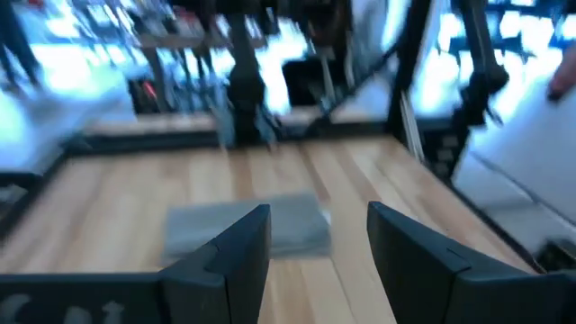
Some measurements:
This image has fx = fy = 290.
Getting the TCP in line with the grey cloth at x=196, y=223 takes 14.8 cm to the left and 16.9 cm down.
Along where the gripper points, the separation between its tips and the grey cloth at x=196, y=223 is 27.2 cm.
